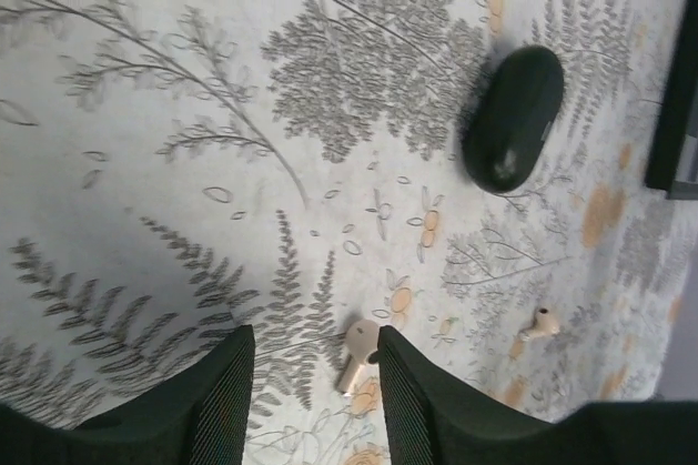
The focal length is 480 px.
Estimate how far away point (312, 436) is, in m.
0.187
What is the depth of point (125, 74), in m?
0.112
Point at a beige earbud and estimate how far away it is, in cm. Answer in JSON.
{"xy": [363, 330], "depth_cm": 18.6}
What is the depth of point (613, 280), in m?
0.400
